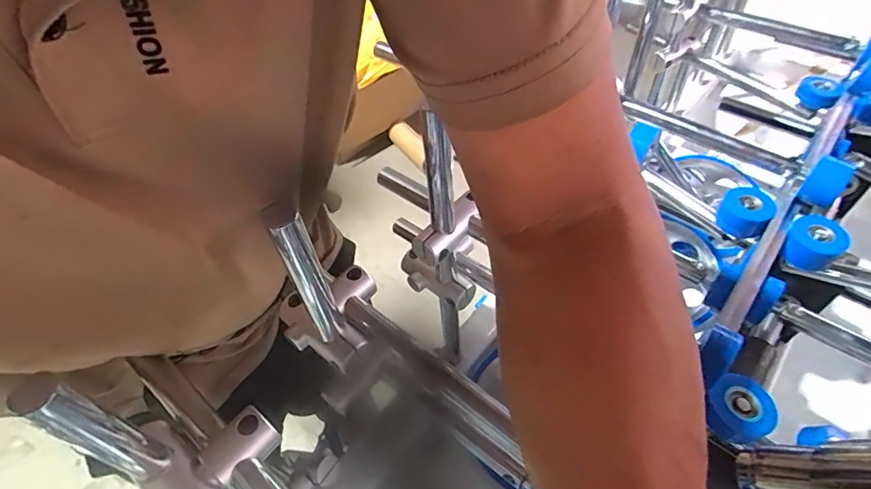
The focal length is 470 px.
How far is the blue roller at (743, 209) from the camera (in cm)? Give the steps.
Opposite edges: (715, 212), (776, 212)
Real size ≈ 6.4 cm
Size in pixels = 776 - 715 = 61 px
Depth = focal length × real size / size in pixels = 470 × 6.4 / 61 = 49.3 cm
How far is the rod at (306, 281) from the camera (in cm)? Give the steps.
Opposite edges: (274, 202), (336, 338)
Real size ≈ 10.5 cm
Size in pixels = √((336 - 274)² + (338 - 202)²) = 149 px
Depth = focal length × real size / size in pixels = 470 × 10.5 / 149 = 33.1 cm
